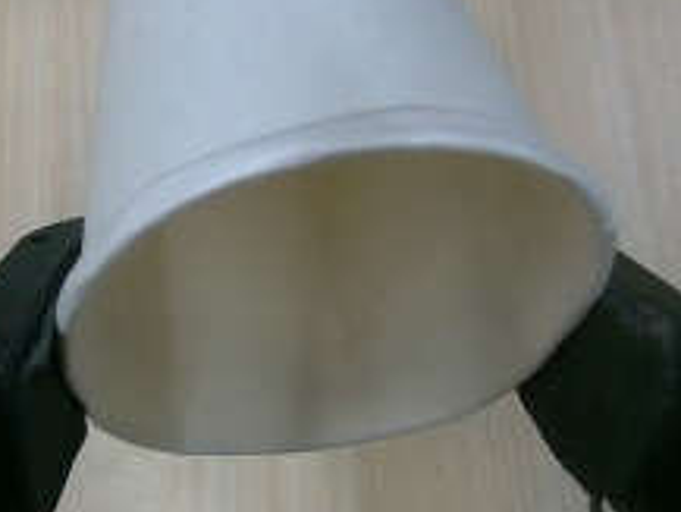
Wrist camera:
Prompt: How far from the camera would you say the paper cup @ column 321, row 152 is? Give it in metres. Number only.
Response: 0.05

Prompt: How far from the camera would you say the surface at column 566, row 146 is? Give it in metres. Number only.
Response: 0.19

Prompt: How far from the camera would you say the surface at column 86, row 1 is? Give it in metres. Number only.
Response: 0.20

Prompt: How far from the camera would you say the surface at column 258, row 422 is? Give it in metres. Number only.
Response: 0.09

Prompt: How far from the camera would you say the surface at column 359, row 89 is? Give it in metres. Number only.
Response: 0.06

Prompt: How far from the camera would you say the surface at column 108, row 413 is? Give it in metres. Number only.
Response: 0.08

